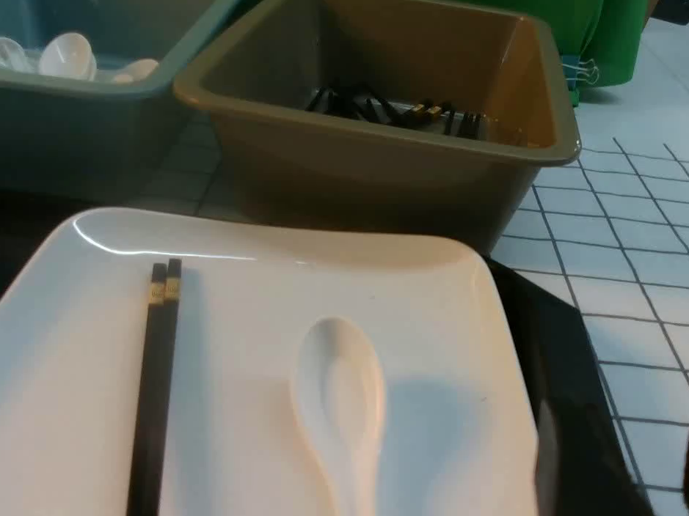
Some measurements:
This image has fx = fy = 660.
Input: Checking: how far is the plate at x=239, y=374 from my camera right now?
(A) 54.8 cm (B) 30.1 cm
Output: (B) 30.1 cm
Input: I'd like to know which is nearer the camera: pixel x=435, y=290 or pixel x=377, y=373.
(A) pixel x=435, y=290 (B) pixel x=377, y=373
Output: (B) pixel x=377, y=373
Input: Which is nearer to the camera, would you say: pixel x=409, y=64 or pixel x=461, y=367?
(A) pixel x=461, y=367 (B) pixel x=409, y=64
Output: (A) pixel x=461, y=367
